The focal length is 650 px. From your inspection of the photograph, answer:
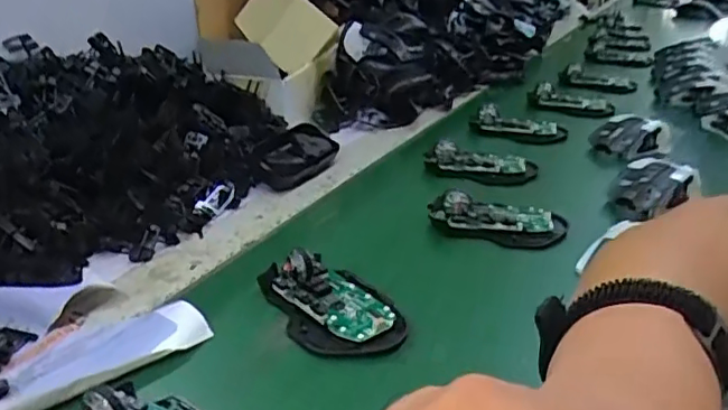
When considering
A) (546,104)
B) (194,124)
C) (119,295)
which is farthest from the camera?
(546,104)

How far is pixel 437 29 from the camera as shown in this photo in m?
1.081

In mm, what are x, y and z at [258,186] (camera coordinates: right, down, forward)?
(-103, -18, 638)

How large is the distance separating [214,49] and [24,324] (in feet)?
1.340

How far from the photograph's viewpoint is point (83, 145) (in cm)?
55.3

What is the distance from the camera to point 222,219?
22.38 inches

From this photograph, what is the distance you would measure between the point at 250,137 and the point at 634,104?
0.613 m

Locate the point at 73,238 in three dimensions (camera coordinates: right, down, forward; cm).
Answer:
(-22.0, 2.5, 49.5)

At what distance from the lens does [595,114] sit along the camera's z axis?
3.012ft

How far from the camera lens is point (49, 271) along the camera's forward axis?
45.4 centimetres

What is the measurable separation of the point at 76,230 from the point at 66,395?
0.601 feet

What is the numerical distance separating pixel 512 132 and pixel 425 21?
14.28 inches

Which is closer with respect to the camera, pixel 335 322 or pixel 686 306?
pixel 686 306

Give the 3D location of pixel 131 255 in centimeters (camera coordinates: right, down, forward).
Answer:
(-17.8, 3.9, 50.0)

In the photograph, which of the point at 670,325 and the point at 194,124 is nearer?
the point at 670,325

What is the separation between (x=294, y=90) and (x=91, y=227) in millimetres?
316

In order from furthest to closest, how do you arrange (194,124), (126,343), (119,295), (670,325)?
(194,124) → (119,295) → (126,343) → (670,325)

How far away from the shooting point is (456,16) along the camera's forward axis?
1199 mm

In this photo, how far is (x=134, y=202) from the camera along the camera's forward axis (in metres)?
0.539

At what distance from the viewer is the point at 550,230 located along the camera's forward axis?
55.9 centimetres

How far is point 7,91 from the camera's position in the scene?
1.810 feet

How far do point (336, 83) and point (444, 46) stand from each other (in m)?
0.228

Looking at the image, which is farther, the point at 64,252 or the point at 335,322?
the point at 64,252
